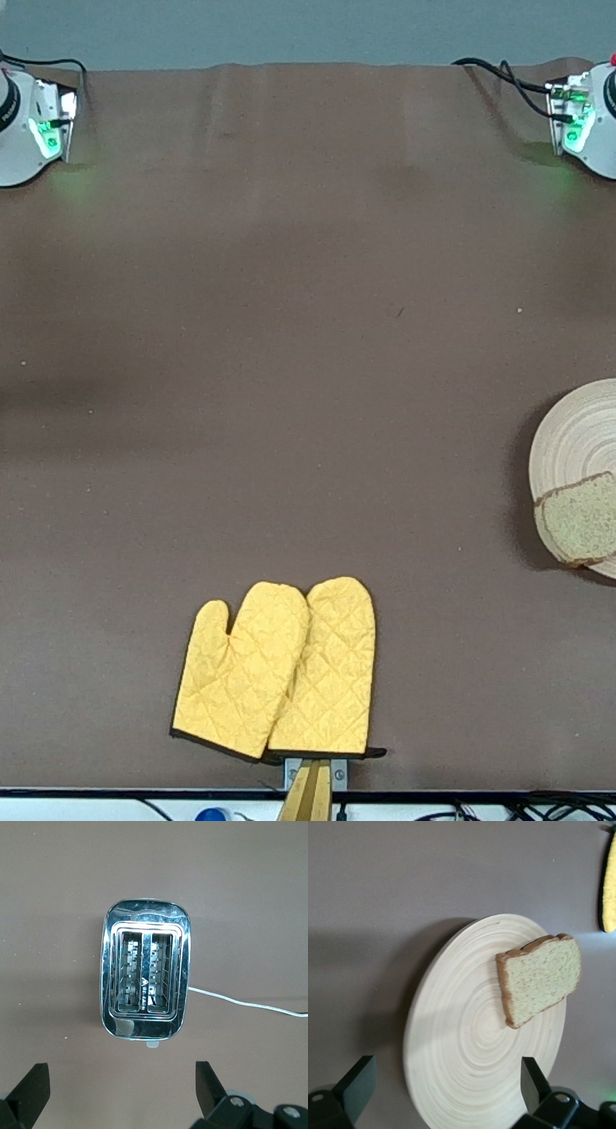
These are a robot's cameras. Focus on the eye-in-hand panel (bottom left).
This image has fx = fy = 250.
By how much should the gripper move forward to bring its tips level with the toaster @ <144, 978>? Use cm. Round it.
27 cm ahead.

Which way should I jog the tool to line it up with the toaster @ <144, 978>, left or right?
right

